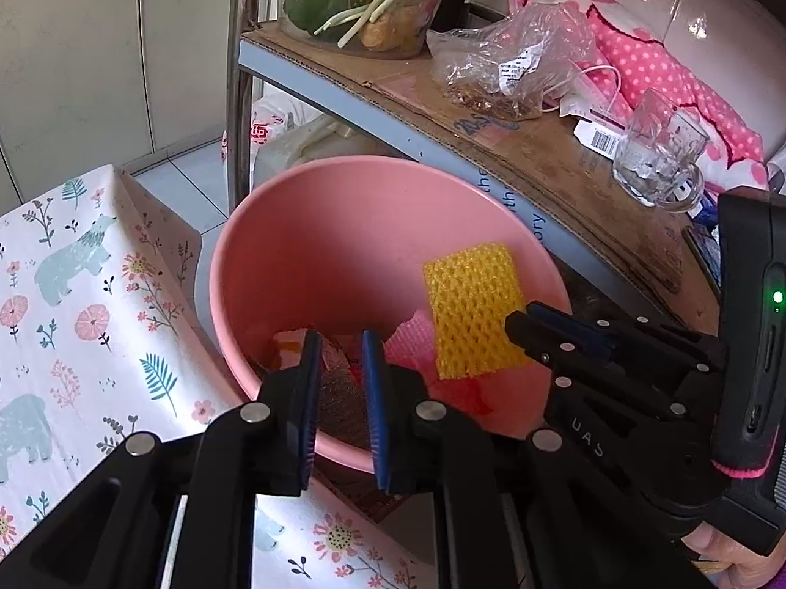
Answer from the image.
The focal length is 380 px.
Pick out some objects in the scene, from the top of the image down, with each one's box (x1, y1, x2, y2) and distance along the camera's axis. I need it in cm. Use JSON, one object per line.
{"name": "clear plastic bag", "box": [427, 4, 595, 120], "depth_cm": 26.6}
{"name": "pink plastic bucket", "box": [210, 156, 570, 472], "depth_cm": 31.0}

